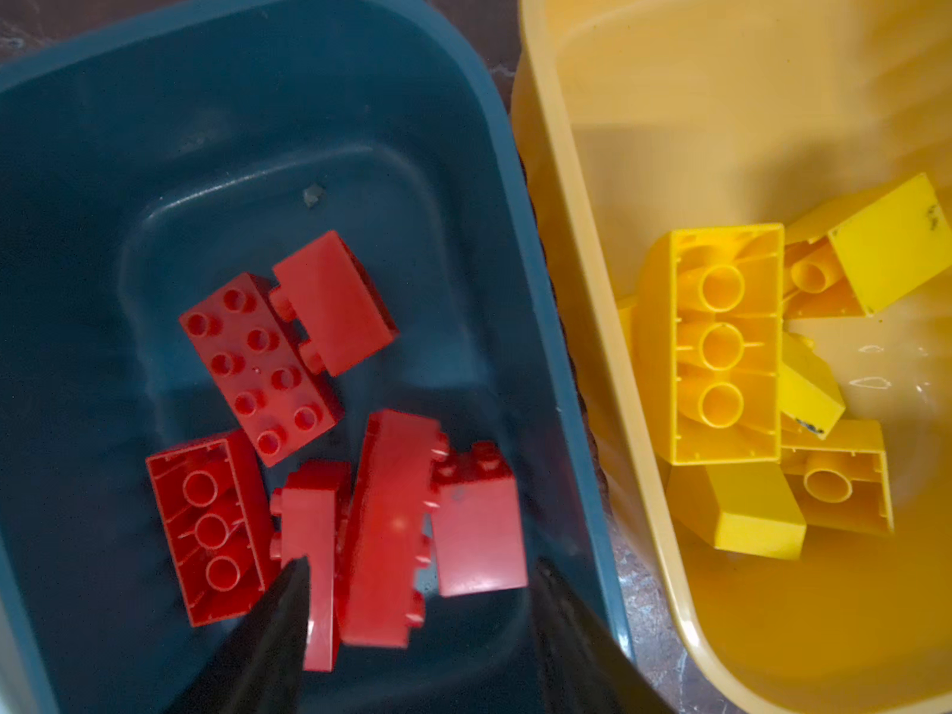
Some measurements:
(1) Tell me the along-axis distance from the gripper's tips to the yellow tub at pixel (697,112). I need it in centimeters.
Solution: 12.4
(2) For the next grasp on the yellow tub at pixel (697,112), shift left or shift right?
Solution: right
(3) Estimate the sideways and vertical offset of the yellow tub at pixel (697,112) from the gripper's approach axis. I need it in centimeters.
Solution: 11.6 right; 9.8 up
